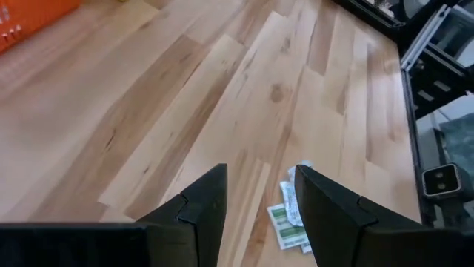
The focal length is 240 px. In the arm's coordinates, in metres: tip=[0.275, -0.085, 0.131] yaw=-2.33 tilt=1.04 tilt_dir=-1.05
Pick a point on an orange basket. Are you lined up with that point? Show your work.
Orange basket: at (27, 15)
Going straight down, the gripper lands at: (184, 236)
Error right in the image ~ -0.179 m
Error up in the image ~ 0.169 m
Image right, in the arm's axes = (cos(yaw), sin(yaw)) = (cos(-2.33), sin(-2.33)) = (-0.688, -0.725)
Image up, in the arm's axes = (-sin(yaw), cos(yaw)) = (0.725, -0.688)
Move = error right * image right + error up * image up = -0.179 * (-0.688, -0.725) + 0.169 * (0.725, -0.688) = (0.246, 0.014) m
New position = tip + move = (0.275, -0.085) + (0.246, 0.014) = (0.521, -0.071) m
Length of the move = sqrt(0.246**2 + 0.014**2) = 0.246 m
Lined up (within 0.02 m)? 0.246 >= 0.02, so no
